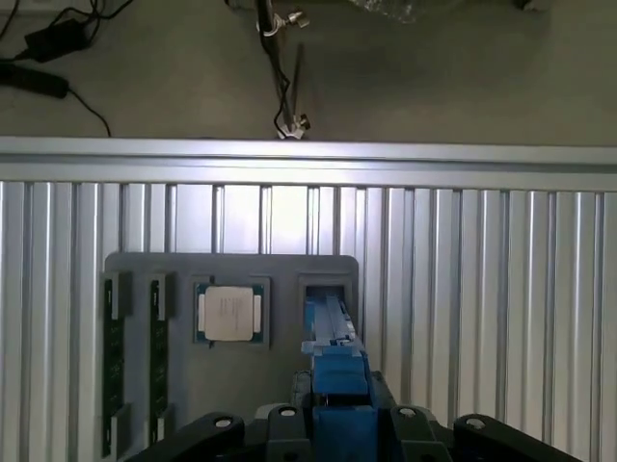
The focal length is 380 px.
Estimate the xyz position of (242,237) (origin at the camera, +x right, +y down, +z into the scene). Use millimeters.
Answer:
(-54, 1, 313)

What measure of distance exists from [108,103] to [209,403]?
115.0cm

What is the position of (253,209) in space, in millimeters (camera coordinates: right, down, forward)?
(-45, -22, 314)

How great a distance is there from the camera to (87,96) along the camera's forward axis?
1160 mm

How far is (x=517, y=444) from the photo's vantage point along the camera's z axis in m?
0.096

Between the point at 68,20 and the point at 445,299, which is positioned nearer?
the point at 445,299

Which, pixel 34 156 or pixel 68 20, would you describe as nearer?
pixel 34 156

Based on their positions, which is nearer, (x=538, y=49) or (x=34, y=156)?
(x=34, y=156)

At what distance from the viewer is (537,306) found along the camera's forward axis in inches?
12.33

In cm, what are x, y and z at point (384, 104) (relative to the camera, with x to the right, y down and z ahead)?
(23.6, -40.5, 116.8)

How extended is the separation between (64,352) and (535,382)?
0.392m

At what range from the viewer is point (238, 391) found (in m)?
0.303

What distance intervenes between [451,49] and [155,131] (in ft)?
3.135

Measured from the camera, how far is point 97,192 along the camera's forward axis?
31.3 cm

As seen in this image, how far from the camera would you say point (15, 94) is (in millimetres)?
1159

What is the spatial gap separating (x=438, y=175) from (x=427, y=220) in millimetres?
39

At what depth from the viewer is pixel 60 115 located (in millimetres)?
1160

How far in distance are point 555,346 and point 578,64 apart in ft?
4.105

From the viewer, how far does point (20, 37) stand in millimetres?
1141

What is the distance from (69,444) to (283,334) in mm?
202

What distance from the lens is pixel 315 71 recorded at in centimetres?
117.0
